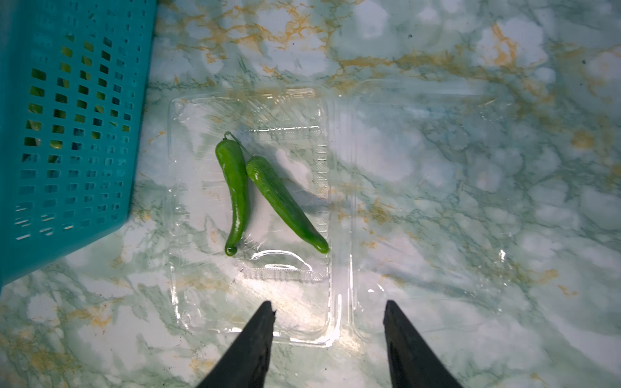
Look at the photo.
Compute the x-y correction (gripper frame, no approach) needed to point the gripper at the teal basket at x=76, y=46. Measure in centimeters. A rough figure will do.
left 19; up 11
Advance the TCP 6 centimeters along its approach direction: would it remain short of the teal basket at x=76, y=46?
yes
